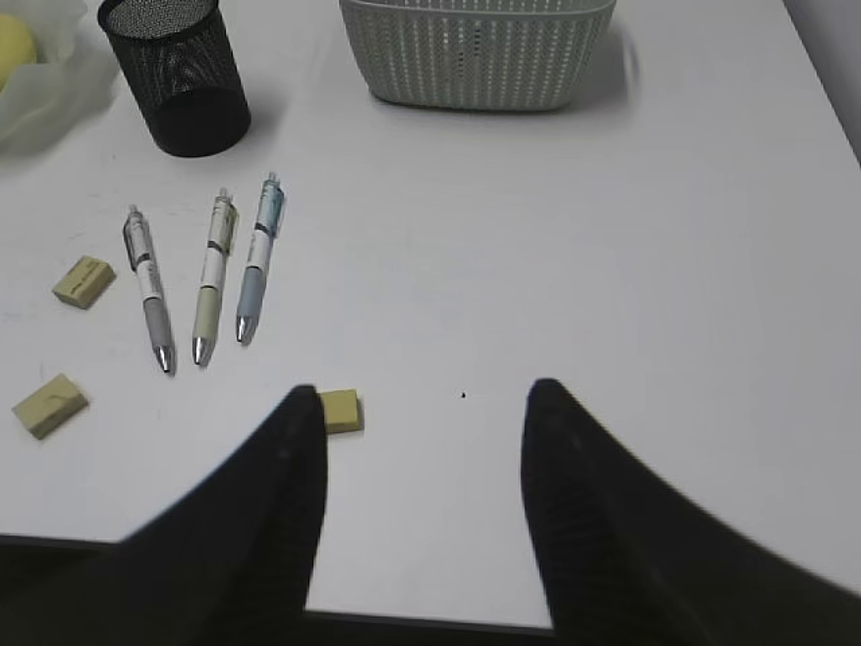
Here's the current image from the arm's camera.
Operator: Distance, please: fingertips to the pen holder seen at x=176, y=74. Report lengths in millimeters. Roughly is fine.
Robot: 417
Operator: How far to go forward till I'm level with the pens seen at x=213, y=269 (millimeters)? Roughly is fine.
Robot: 305
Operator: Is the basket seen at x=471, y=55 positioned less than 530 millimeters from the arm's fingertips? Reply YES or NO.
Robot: YES
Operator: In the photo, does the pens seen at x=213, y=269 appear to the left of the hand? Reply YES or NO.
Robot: YES
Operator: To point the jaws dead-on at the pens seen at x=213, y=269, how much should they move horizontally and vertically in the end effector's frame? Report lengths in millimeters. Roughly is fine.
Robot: left: 134, down: 89
